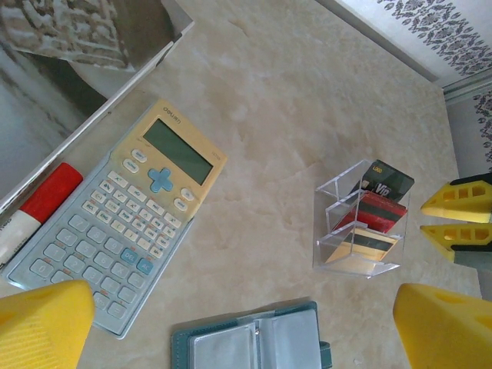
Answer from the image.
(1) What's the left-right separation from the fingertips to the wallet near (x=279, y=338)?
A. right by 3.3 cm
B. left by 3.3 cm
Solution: A. right by 3.3 cm
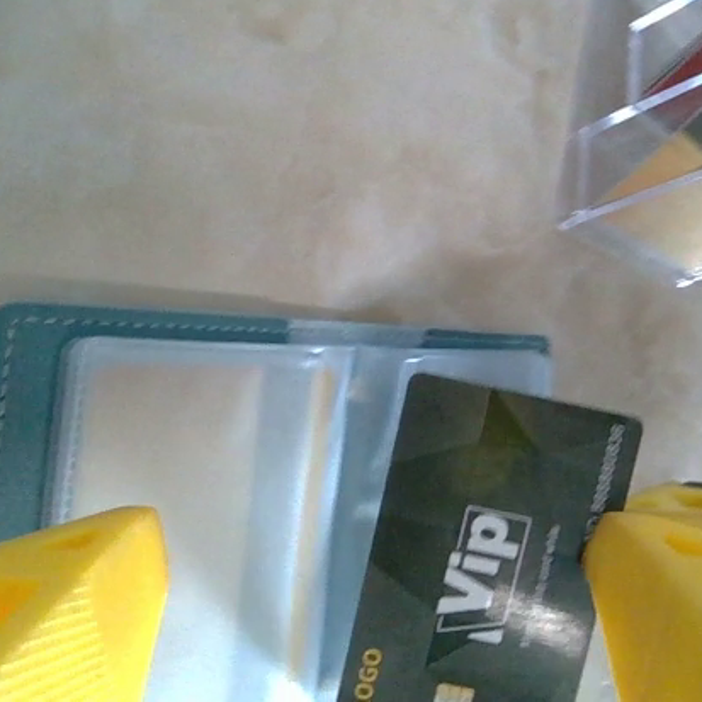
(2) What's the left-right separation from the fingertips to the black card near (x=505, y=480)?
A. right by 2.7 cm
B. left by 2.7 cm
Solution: A. right by 2.7 cm
